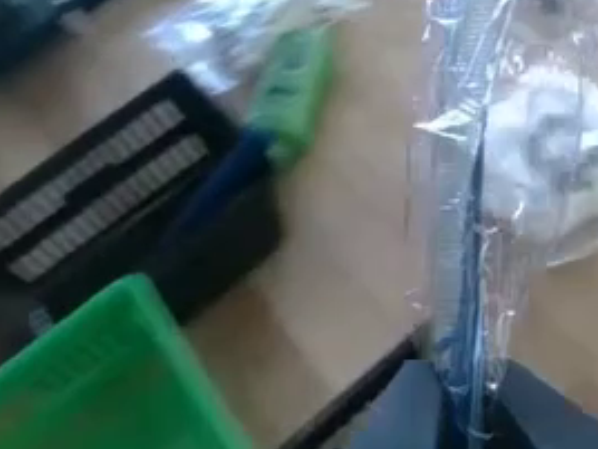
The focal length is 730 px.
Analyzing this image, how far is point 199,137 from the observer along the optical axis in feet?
1.343

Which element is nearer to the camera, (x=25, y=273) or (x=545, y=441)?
(x=545, y=441)

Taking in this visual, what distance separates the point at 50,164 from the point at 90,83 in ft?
0.488

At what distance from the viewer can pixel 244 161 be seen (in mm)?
324

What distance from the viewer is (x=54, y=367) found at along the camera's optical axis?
1.027 feet

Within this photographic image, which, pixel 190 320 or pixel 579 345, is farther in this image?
pixel 190 320

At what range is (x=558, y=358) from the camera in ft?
0.891

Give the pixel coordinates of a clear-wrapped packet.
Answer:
[509,106]

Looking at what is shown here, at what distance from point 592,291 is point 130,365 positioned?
202mm

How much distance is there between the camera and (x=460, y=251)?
103mm

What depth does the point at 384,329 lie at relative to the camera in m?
0.312

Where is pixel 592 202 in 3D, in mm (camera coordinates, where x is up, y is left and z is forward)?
(10, -122, 288)

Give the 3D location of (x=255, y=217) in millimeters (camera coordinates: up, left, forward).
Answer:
(3, 18, 336)

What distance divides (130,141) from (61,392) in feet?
0.458

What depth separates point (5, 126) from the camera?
0.528 metres

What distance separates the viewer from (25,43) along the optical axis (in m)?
0.564

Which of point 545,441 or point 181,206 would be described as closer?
point 545,441
